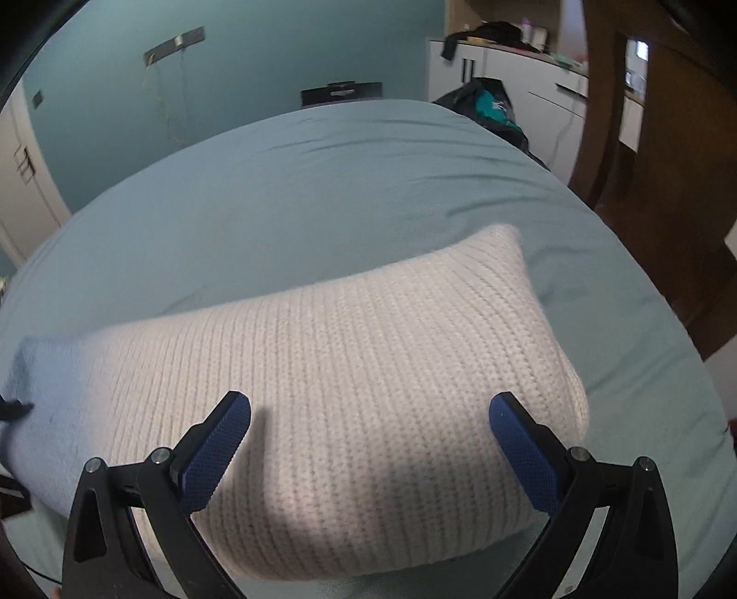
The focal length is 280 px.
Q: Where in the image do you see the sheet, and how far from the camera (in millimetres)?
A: x=323, y=184, 381 millimeters
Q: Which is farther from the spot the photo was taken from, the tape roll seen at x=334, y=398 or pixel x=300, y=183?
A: No tape roll visible.
